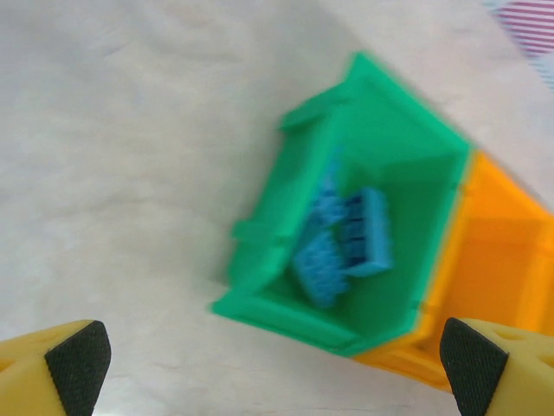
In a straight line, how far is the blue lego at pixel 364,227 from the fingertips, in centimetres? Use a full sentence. Right now, the blue lego at pixel 364,227 is 17.9 cm from the gripper tips.
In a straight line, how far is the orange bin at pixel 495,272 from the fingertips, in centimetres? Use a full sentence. Right now, the orange bin at pixel 495,272 is 30.5 cm from the gripper tips.
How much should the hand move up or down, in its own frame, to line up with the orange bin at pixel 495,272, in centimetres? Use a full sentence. The up/down offset of the orange bin at pixel 495,272 from the tool axis, in the end effector's frame, is 11.9 cm down.
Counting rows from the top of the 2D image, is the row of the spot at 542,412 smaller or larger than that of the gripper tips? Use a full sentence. The row number is larger for the spot at 542,412.
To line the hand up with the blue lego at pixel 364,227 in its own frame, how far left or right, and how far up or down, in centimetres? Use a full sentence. Aligning the claw with the blue lego at pixel 364,227 in the end effector's frame takes 7.0 cm right and 5.3 cm down.
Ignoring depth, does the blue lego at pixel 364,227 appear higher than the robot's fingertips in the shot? Yes.
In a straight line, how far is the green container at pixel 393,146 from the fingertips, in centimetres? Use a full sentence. Right now, the green container at pixel 393,146 is 21.8 cm from the gripper tips.
